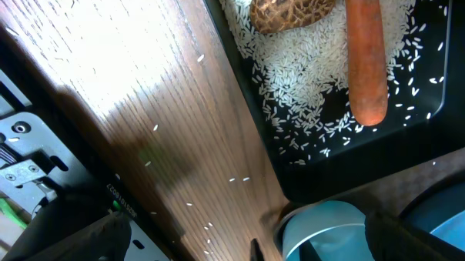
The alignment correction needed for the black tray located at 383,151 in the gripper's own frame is 0.13 m right and 0.05 m down.
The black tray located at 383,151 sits 0.20 m from the gripper's fingertips.
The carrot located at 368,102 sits 0.15 m from the gripper's fingertips.
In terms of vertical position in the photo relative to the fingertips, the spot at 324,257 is further down.
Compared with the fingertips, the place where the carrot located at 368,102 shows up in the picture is higher.
